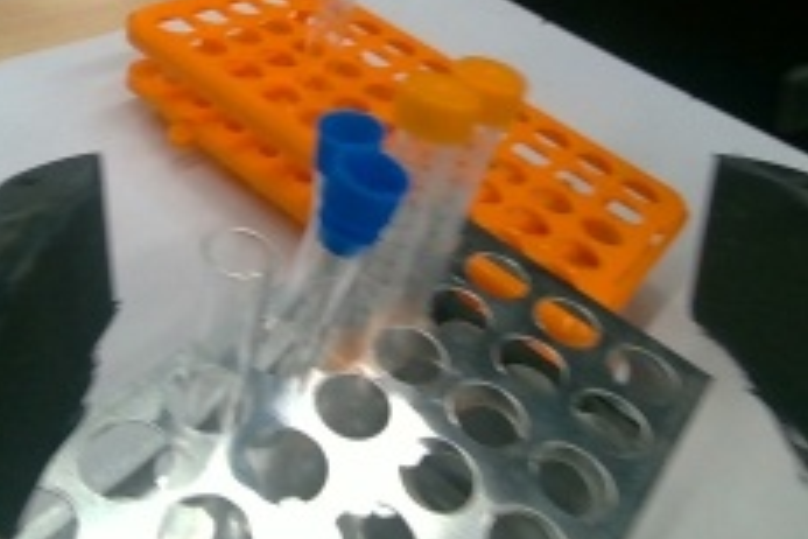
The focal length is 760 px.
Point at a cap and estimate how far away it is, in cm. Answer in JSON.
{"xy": [435, 106], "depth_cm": 18.3}
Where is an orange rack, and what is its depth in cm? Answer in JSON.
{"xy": [236, 89], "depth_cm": 31.8}
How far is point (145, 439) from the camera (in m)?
0.157
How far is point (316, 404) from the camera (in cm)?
17.4
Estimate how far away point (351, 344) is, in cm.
19.0
